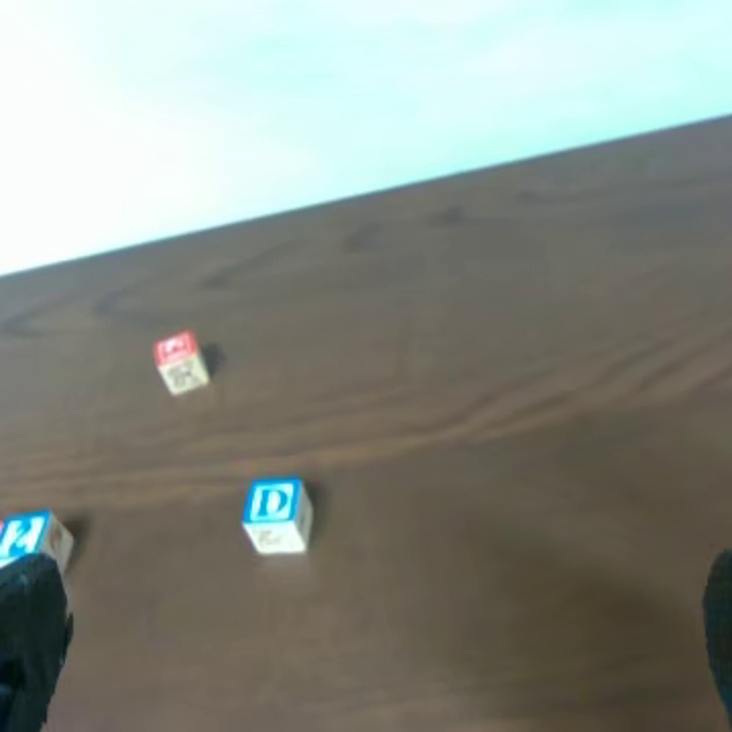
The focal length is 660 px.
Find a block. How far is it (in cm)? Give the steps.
Position in the image: (281, 511)
Opposite edges: (277, 478), (277, 552)
Size in pixels = 552 - 478 = 74 px
Real size ~ 4.1 cm
Distance from the camera = focal length * real size / size in pixels = 660 * 4.1 / 74 = 36.6 cm
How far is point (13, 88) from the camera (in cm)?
59.2
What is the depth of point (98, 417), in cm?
49.1
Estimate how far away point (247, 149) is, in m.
0.650
